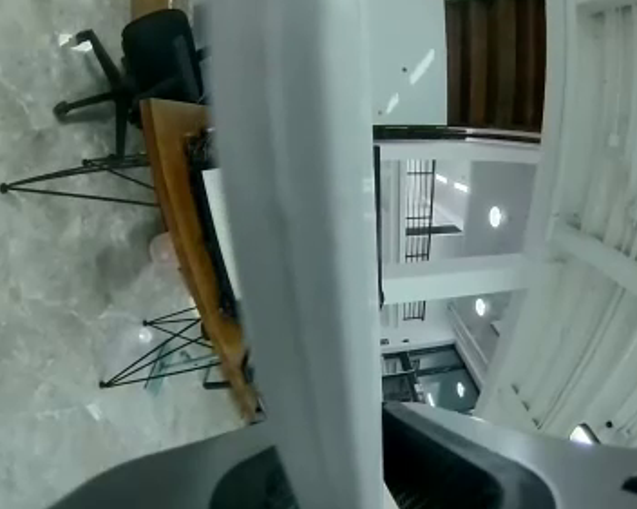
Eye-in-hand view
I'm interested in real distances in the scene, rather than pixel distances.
**what is distance between the point at [527, 379] and the point at [480, 265]**
That's roughly 143 cm.

**The point at [511, 330] — depth?**
Close to 199 cm.

**Which is the more faraway one, the point at [527, 379] or the point at [596, 287]?**
The point at [527, 379] is farther.

